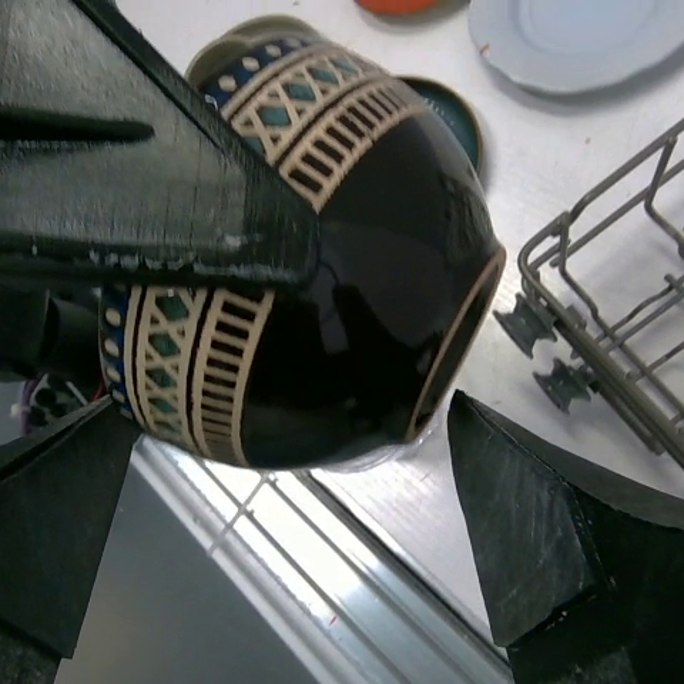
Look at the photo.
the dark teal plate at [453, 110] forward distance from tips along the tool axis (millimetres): 292
